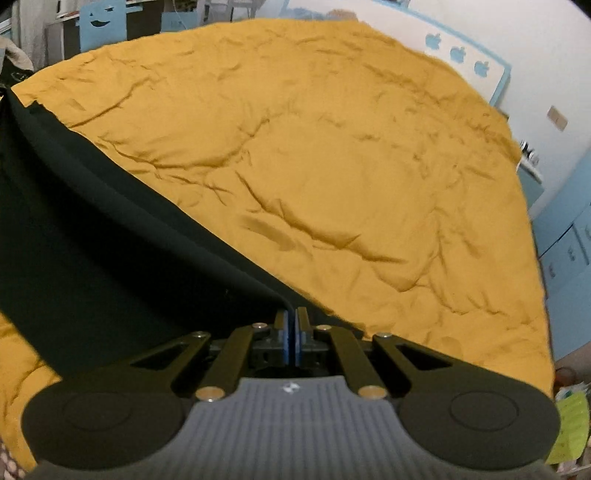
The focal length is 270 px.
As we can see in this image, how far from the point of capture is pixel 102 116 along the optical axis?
41.8 cm

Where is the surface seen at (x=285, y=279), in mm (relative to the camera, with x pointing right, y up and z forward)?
(-7, -30, 275)

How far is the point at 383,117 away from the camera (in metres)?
0.63

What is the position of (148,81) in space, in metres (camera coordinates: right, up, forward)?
(-0.361, 0.421, 0.535)

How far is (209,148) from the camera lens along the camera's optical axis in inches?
15.74

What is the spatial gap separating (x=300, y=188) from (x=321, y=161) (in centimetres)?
9.0

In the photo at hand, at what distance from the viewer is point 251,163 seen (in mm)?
394

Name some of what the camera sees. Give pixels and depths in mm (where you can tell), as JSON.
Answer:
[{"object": "yellow bedcover", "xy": [351, 166], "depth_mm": 439}, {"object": "pants", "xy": [92, 240]}]

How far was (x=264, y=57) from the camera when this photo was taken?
803 mm

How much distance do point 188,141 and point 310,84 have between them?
0.48 meters

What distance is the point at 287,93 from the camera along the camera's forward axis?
0.61 m

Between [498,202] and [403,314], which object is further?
[498,202]

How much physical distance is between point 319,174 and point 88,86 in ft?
2.12

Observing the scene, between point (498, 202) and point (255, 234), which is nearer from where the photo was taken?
point (255, 234)

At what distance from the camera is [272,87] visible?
0.62 meters

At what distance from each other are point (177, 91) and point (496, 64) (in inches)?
67.43

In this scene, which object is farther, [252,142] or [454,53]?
[454,53]

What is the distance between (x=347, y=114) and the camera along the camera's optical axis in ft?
1.94
